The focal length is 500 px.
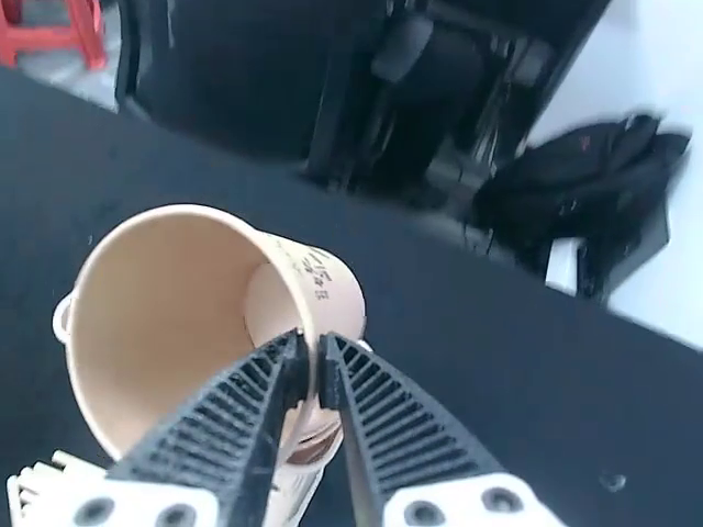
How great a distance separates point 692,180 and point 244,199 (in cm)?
81.8

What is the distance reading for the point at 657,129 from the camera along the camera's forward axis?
98.1 centimetres

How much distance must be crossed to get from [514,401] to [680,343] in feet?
0.607

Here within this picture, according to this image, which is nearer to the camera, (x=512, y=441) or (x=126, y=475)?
(x=126, y=475)

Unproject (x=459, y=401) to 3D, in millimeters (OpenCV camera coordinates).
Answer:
(93, 118, 406)

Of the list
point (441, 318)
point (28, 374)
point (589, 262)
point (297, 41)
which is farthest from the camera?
point (589, 262)

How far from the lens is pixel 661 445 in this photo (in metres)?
0.409

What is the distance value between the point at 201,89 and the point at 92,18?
0.909 metres

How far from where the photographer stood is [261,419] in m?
0.096

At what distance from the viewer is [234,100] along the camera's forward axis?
0.854 metres

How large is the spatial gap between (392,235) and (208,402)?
0.405 metres

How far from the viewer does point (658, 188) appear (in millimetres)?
955

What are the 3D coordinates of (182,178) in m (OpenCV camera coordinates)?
(-0.161, -0.077, 0.495)

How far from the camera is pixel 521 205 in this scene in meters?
1.159

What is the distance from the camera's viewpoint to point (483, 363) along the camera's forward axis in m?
0.428

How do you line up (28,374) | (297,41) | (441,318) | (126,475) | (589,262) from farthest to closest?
(589,262), (297,41), (441,318), (28,374), (126,475)

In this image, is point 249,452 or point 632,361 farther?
point 632,361

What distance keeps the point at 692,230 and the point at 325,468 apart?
79.6cm

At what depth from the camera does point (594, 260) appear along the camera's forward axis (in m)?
1.075

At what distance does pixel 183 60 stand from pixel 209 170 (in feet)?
1.336

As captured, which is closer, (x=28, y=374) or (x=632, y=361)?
(x=28, y=374)

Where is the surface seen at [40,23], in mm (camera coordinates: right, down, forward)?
(-975, -744, 1592)

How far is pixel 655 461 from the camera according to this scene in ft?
1.313
